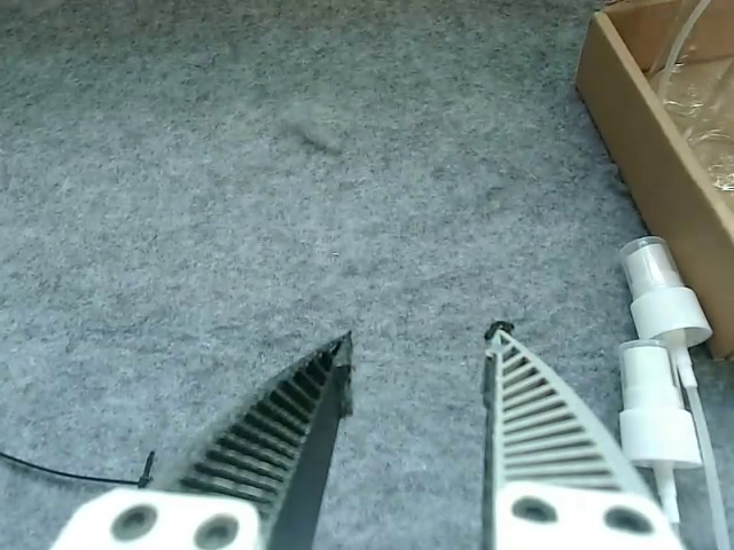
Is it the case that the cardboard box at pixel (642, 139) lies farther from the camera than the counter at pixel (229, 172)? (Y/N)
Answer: N
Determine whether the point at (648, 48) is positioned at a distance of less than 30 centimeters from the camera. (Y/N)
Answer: Y
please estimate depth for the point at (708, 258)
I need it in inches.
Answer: Looking through the camera, the point at (708, 258) is about 7 inches away.
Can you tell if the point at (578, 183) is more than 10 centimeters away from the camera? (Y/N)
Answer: Y
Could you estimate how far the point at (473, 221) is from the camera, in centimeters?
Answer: Along the camera's viewing axis, the point at (473, 221) is 23 centimeters out.
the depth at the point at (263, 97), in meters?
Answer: From the viewpoint of this photo, the point at (263, 97) is 0.28 meters away.
